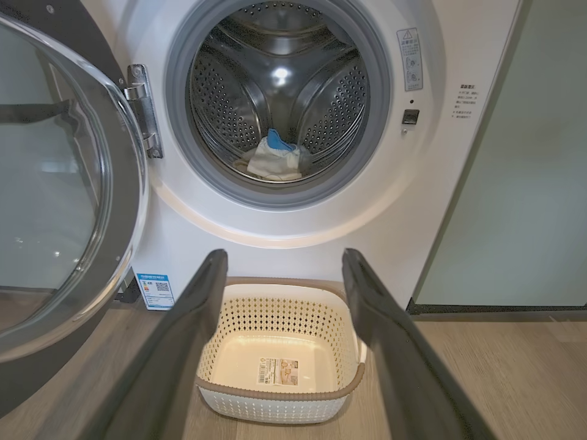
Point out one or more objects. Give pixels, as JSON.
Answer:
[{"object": "steel drum", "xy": [274, 73]}]

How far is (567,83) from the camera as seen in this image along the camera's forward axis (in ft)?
1.297

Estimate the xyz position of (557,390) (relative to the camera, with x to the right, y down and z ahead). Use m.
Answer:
(0.537, 0.346, 0.595)

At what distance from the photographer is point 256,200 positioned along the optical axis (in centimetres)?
53.2

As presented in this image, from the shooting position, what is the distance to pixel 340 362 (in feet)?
1.912

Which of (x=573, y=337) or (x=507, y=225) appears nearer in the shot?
(x=507, y=225)

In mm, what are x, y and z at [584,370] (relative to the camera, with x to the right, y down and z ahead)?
(633, 328, 632)

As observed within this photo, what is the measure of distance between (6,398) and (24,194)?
0.211 m

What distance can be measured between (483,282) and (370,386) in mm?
316

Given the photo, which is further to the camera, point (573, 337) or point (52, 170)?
point (573, 337)

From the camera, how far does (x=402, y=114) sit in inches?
17.19

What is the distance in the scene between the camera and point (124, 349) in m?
0.653

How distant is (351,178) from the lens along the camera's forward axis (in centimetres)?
50.2

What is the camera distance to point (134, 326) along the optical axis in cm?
70.6

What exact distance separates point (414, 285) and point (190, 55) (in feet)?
1.910

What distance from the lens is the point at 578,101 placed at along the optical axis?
0.409 metres

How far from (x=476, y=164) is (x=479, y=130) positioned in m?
0.057

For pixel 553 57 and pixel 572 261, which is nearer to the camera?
pixel 553 57
